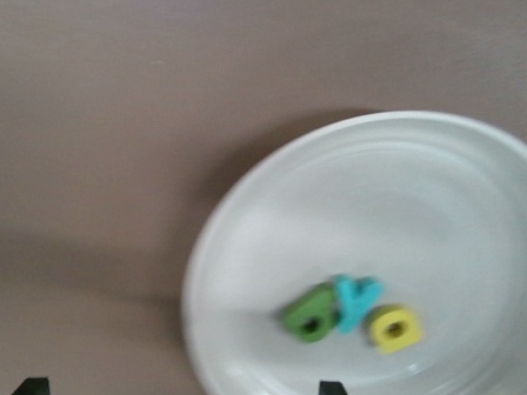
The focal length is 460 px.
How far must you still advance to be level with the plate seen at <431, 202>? ~7.3 centimeters
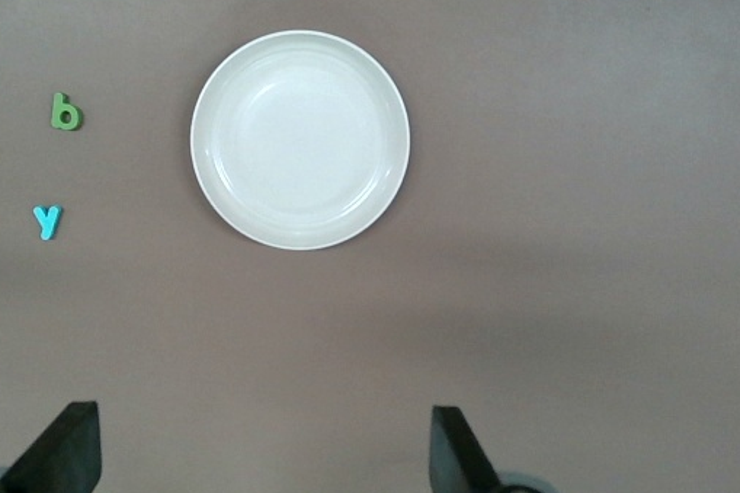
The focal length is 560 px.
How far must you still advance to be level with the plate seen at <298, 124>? ~37.6 centimeters
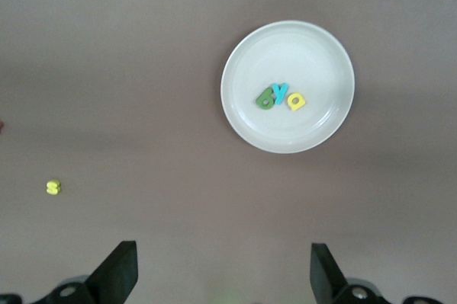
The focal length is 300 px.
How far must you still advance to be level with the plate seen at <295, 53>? ~29.4 centimeters
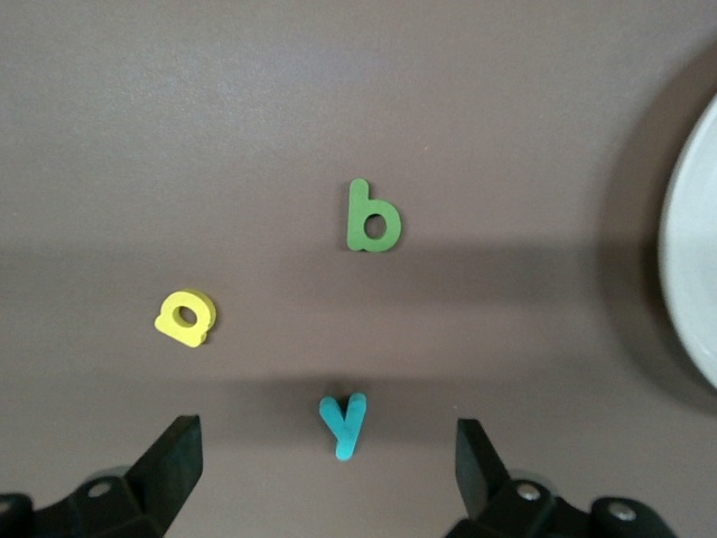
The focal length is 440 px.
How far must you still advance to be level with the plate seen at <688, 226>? ~3.1 centimeters
